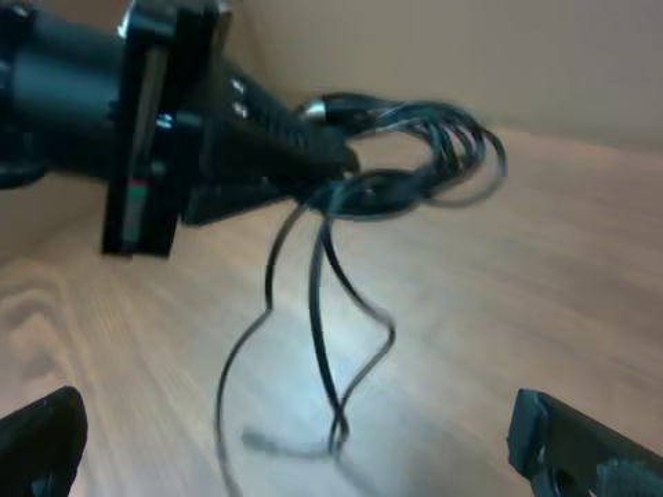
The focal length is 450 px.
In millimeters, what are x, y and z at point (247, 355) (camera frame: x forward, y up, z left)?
(445, -107, 84)

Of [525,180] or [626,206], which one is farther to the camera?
[525,180]

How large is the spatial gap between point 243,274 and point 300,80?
0.478 metres

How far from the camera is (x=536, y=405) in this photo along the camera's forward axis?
9.0 cm

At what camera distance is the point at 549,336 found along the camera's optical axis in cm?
37.3

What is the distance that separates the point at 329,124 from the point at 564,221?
32.8 centimetres

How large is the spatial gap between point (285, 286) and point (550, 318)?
0.262 metres

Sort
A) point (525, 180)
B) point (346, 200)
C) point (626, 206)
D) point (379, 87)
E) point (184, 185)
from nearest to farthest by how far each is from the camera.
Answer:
point (184, 185)
point (346, 200)
point (626, 206)
point (525, 180)
point (379, 87)

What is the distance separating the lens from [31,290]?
25.64 inches

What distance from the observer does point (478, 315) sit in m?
0.405

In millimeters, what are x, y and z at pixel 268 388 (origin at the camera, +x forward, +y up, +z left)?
(410, -129, 58)

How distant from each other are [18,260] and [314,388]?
0.626 m

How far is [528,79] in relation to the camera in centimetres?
56.1

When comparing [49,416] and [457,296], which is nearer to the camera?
[49,416]

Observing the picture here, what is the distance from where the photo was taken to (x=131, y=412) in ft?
1.424

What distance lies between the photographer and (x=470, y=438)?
0.333 metres

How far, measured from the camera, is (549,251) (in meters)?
0.434

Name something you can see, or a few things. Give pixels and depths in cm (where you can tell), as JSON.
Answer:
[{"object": "hanging strands", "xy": [323, 311]}, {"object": "tiny plug", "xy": [261, 442], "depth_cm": 37.4}]
